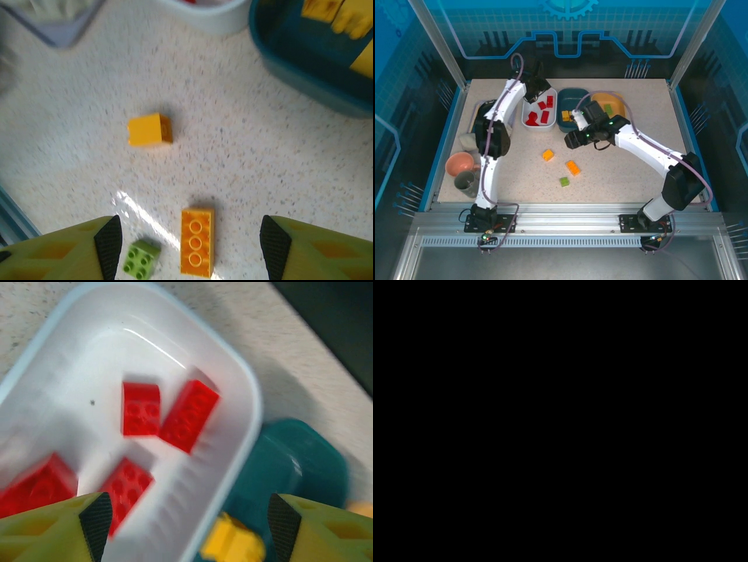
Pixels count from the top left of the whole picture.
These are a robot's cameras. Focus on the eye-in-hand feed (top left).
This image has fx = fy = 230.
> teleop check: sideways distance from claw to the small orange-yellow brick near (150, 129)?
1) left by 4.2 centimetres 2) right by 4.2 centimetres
1
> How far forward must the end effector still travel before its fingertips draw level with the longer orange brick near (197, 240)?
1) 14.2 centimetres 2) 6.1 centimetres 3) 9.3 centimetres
3
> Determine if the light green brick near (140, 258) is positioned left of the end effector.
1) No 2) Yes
2
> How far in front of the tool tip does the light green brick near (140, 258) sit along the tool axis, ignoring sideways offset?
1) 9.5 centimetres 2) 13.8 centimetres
1
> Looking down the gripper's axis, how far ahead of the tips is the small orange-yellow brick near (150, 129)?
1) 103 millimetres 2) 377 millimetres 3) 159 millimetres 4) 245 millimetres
3
